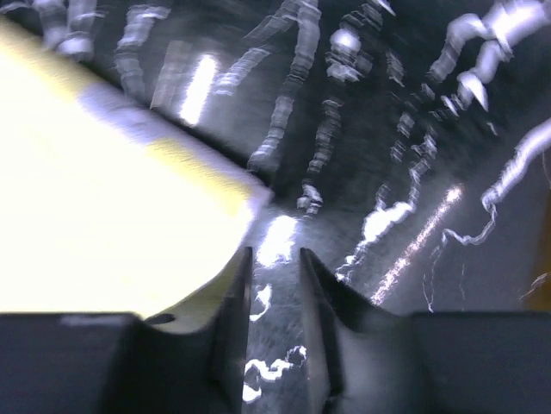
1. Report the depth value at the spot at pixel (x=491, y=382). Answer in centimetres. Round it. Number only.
3
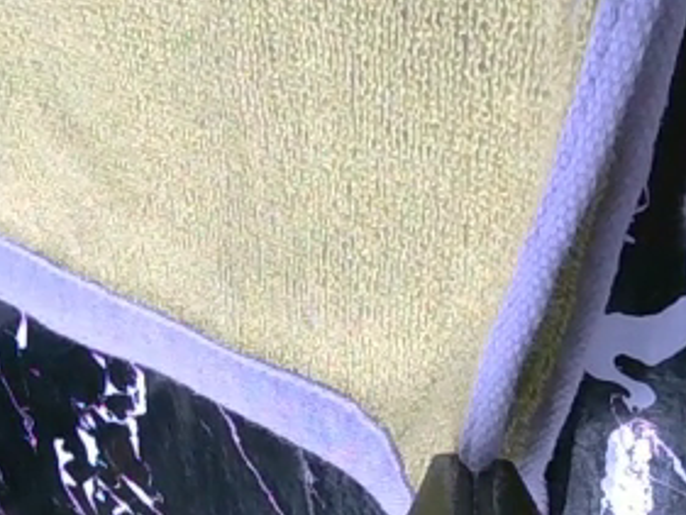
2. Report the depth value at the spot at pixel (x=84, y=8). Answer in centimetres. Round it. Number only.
18
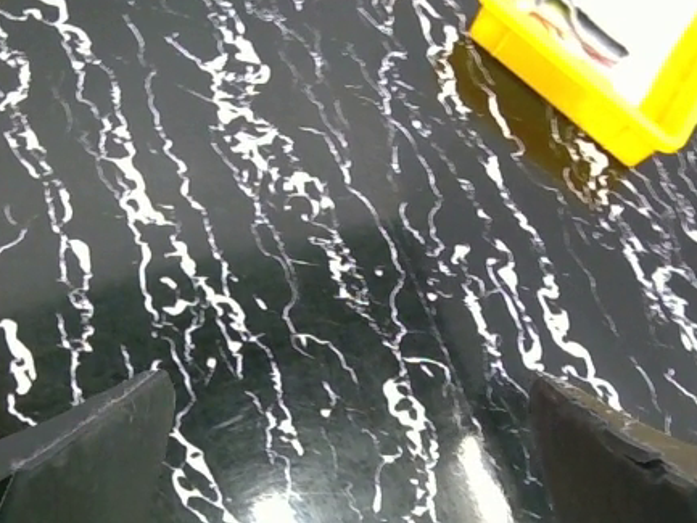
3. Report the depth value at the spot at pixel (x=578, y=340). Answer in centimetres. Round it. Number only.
55
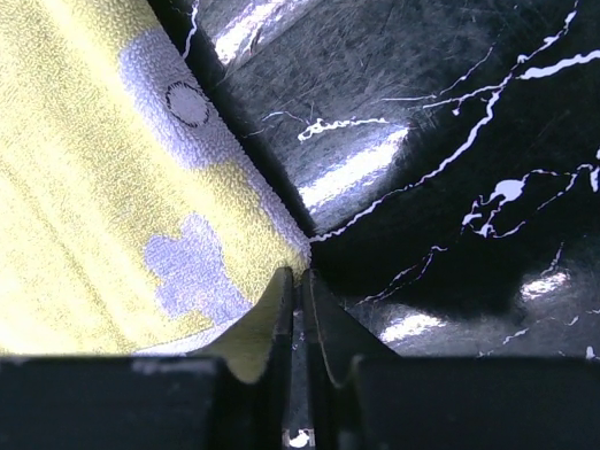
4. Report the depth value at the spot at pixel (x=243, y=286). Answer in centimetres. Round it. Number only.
15
